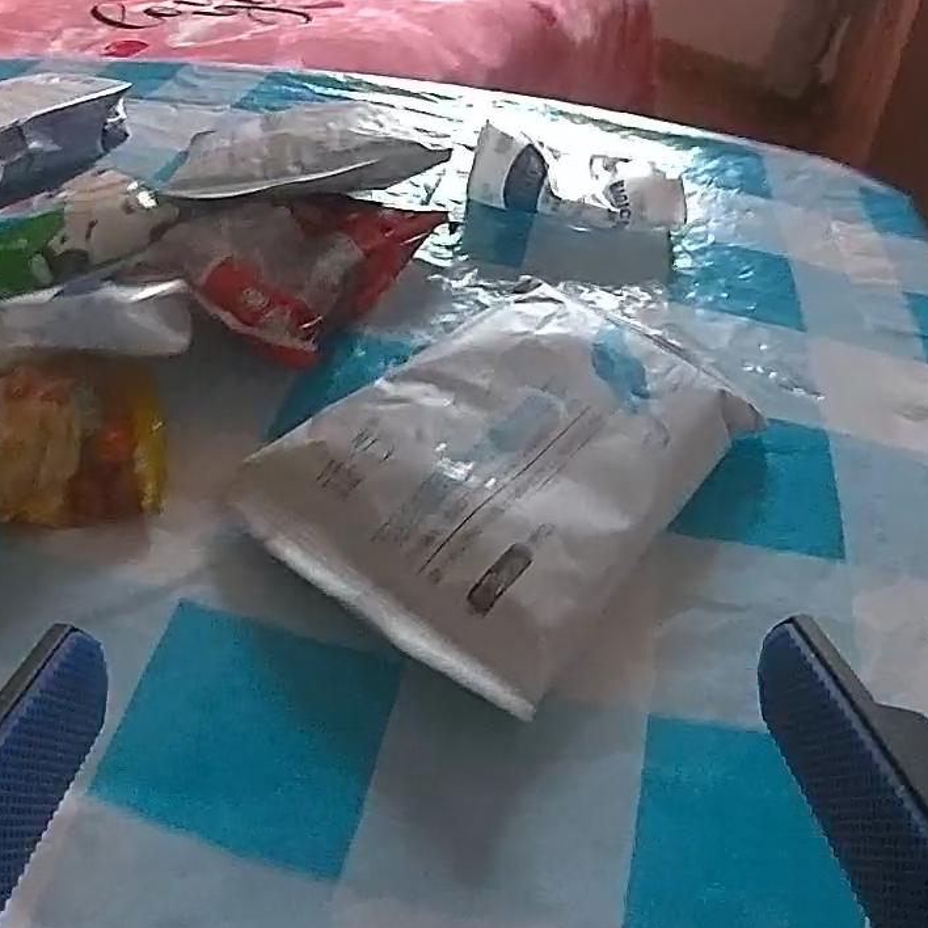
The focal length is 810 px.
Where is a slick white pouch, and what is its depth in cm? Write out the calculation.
Position in the image: (497, 483)
Opposite edges: (377, 378), (634, 571)
Apparent size = √((634 - 377)² + (571 - 378)²) = 321 px
True size ≈ 8.3 cm
Depth = focal length · true size / apparent size = 810 · 8.3 / 321 = 20.9 cm
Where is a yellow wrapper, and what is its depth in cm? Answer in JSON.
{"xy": [13, 443], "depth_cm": 18.5}
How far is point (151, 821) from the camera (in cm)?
14.3
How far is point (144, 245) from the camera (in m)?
0.26
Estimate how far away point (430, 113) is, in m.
0.41
